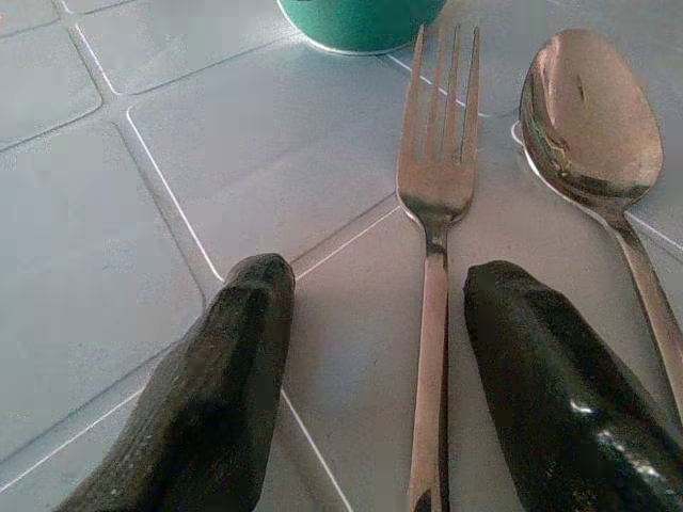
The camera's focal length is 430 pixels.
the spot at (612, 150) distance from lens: 125 mm
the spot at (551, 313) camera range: 72 mm
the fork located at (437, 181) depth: 127 mm
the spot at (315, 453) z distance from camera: 85 mm
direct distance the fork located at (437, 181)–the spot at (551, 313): 63 mm
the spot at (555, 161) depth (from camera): 128 mm
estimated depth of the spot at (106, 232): 118 mm
